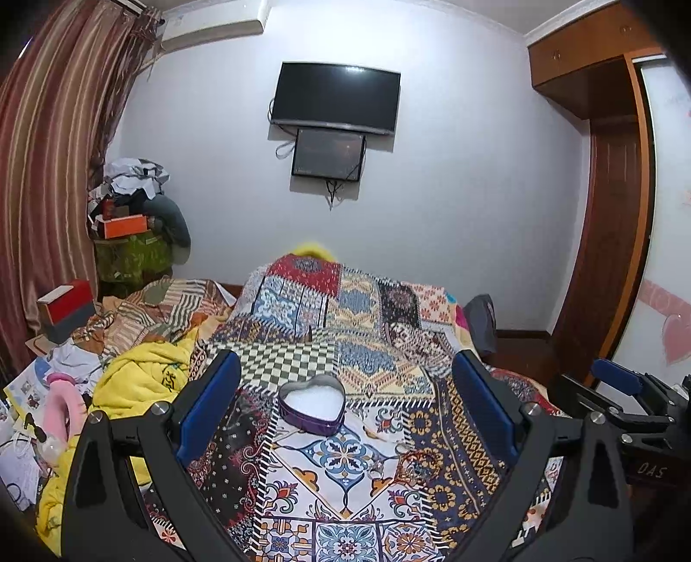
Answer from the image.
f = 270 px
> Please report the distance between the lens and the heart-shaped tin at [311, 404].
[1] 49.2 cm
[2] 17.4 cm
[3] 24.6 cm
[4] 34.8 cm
4
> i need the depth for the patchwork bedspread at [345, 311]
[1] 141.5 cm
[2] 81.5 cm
2
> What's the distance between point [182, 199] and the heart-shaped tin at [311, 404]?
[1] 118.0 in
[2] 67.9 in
2
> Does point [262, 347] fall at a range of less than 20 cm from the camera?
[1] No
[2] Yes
1
